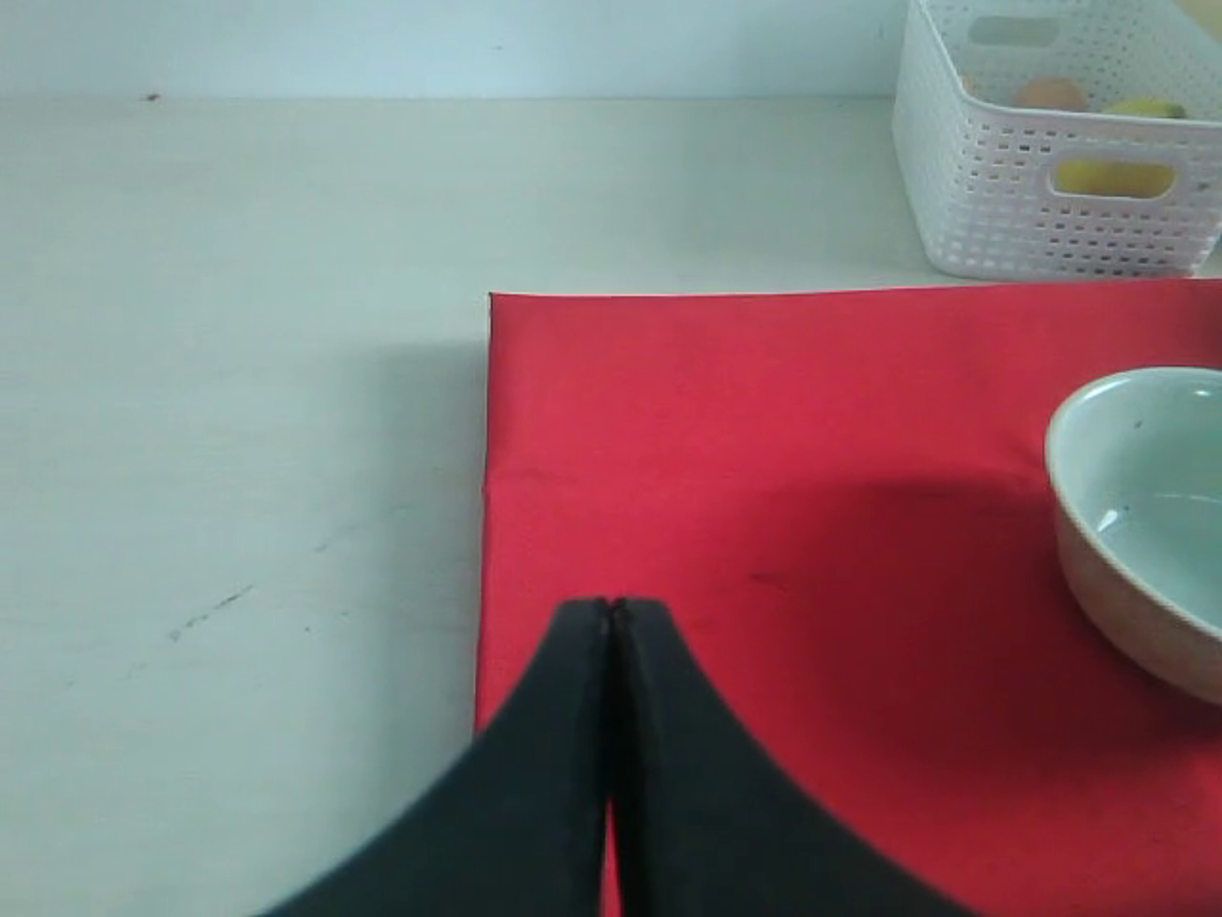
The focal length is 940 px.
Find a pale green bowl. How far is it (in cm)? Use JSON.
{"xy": [1144, 516], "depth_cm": 31.6}
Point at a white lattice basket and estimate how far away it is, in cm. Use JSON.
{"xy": [1070, 155], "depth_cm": 42.2}
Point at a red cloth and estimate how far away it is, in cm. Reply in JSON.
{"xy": [802, 572], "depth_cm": 31.2}
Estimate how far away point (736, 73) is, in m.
0.64
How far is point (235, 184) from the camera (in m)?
0.54
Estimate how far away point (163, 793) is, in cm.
26.2
